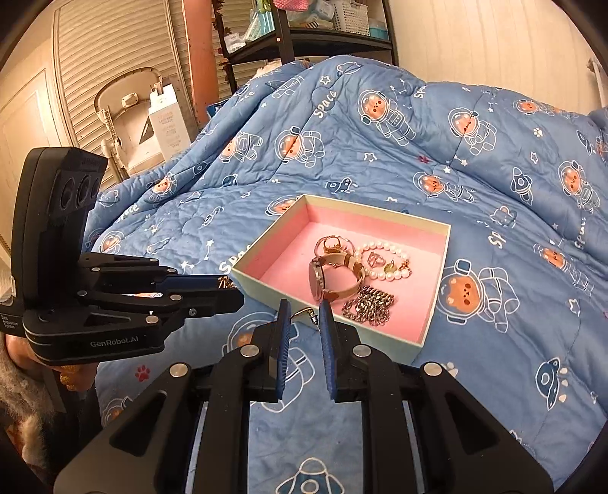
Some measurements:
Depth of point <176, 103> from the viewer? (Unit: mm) 595 millimetres
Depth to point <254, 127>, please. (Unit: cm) 45.0 centimetres
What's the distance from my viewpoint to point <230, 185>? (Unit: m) 0.512 metres
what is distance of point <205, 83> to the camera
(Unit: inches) 31.1 inches
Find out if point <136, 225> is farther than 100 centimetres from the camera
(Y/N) N
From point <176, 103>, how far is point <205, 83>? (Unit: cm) 31.3 centimetres
